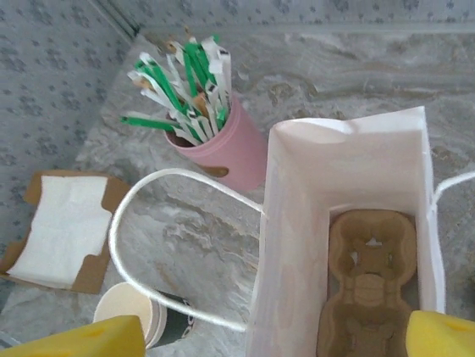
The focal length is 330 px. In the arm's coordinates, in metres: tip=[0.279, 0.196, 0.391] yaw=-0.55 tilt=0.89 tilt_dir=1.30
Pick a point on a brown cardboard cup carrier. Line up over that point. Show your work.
Brown cardboard cup carrier: at (368, 314)
Where the gripper would land: (369, 337)
Offset right in the image: about 0.004 m
Offset up in the image: about 0.026 m
Image right, in the arm's axes = (cos(yaw), sin(yaw)) = (cos(-0.55), sin(-0.55)) = (0.853, -0.523)
Image up, in the arm's axes = (-sin(yaw), cos(yaw)) = (0.523, 0.853)
Move = offset right * image right + offset up * image up = 0.004 * (0.853, -0.523) + 0.026 * (0.523, 0.853) = (0.017, 0.020) m
New position = tip + move = (0.279, 0.196) + (0.017, 0.020) = (0.296, 0.216) m
Distance to move = sqrt(0.017^2 + 0.020^2) = 0.026 m
Lined up to begin with (within 0.02 m)? 0.026 >= 0.02, so no
